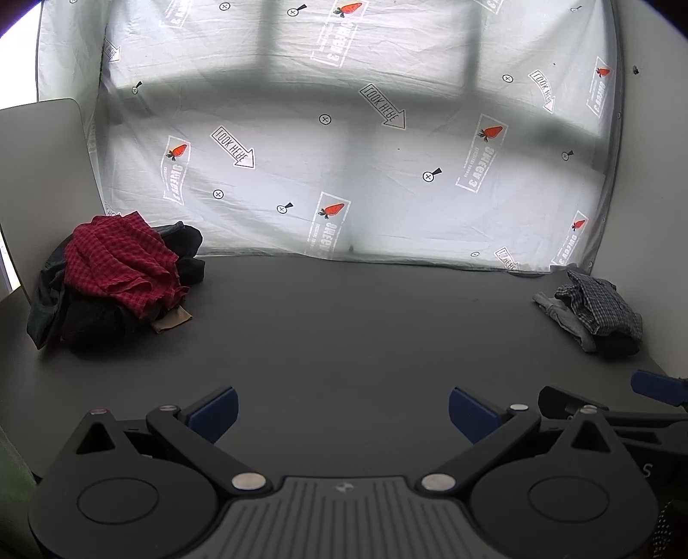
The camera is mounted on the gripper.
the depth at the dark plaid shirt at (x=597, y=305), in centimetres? 63.3 cm
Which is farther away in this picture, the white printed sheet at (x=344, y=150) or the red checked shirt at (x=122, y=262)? the white printed sheet
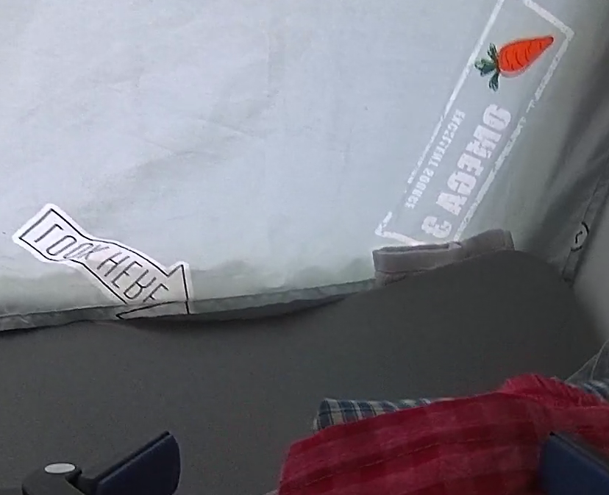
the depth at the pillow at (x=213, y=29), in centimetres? 29.3 cm
